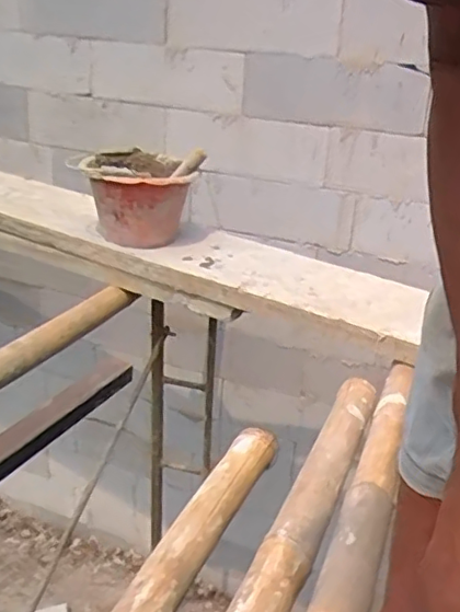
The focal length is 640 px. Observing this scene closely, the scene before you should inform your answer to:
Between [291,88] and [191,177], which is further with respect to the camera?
[291,88]

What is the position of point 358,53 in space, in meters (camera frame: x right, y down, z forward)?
(0.419, -0.824, 2.054)

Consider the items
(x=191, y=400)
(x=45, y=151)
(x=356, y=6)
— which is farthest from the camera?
(x=191, y=400)

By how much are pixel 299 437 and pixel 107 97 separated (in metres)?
1.56

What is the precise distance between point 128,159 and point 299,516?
121.7 centimetres

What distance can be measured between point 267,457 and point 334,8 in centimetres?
155.8

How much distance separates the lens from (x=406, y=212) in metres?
2.11

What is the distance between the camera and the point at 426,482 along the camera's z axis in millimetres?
535

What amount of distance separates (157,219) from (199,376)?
115.6cm

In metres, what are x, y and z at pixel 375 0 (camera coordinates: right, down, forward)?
(0.458, -0.964, 1.987)

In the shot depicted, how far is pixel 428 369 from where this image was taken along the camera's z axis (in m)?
0.48

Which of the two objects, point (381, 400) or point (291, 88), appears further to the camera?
point (291, 88)

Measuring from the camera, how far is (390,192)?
213.6cm

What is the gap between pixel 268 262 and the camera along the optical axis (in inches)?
64.57

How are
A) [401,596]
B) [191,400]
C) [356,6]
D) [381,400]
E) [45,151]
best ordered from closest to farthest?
[401,596] < [381,400] < [356,6] < [45,151] < [191,400]

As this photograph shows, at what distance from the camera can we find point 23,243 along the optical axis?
2033mm

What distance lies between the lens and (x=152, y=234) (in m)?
1.68

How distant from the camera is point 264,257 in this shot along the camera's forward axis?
1664mm

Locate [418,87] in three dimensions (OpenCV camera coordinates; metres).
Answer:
(0.609, -0.706, 2.025)

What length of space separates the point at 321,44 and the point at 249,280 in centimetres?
100.3

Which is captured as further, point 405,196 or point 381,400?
point 405,196

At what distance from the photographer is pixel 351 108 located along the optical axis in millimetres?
2122

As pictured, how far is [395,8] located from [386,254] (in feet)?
2.62
